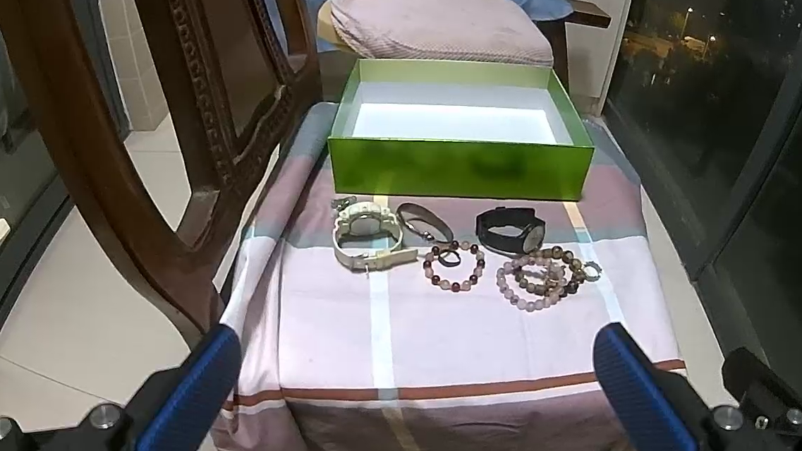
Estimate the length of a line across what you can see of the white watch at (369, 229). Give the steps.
Actual size ≈ 6.3 cm
Opposite edges: (363, 202), (380, 269)
Size in the image = √((380 − 363)² + (269 − 202)²) = 69 px
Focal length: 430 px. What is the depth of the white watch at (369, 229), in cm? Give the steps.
Distance from the camera = focal length × actual size ÷ size in the image = 430 × 6.3 ÷ 69 = 39.3 cm
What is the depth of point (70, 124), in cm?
16.6
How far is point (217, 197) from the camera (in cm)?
31.5
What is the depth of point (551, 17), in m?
1.026
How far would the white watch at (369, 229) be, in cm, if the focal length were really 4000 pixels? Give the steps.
Distance from the camera = focal length × actual size ÷ size in the image = 4000 × 6.3 ÷ 69 = 365.2 cm
